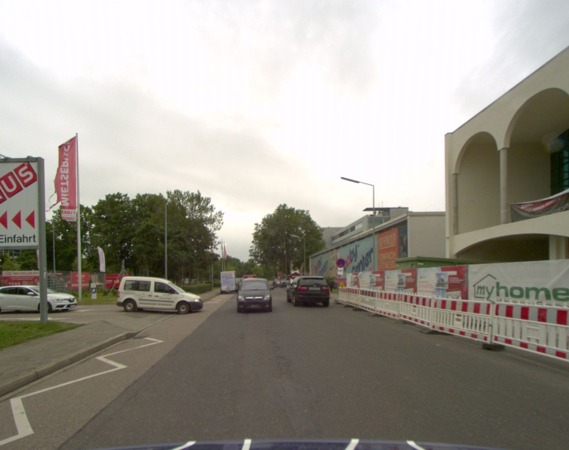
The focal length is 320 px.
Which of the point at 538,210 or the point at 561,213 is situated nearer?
the point at 561,213

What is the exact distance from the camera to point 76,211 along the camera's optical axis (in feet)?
69.2

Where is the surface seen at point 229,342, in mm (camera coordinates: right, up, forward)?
(-1524, -3155, 8066)

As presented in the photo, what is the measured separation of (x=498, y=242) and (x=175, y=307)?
22505 millimetres

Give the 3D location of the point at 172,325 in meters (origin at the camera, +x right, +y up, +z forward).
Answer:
(-4.43, -3.93, 11.59)

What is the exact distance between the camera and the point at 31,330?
8.60 meters

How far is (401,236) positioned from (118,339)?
28699mm

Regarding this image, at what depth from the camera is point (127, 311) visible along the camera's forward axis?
14469 millimetres

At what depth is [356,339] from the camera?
854 centimetres

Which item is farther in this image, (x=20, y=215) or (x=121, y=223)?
(x=121, y=223)

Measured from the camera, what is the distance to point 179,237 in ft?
166

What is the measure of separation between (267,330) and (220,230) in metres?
55.0

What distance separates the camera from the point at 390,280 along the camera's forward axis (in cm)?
1708

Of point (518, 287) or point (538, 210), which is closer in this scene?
point (518, 287)

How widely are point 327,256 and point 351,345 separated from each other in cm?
5503

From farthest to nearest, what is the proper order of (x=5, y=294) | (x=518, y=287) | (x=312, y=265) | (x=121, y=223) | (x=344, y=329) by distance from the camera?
(x=312, y=265)
(x=121, y=223)
(x=5, y=294)
(x=344, y=329)
(x=518, y=287)

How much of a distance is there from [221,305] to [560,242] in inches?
745

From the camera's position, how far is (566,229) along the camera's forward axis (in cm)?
1621

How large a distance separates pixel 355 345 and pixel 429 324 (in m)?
2.97

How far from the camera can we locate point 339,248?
54.9 meters

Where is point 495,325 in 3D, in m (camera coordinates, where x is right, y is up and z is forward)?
(4.56, -2.24, 7.25)

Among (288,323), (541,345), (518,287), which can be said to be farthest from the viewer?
(288,323)

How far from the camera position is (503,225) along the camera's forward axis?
1987 cm
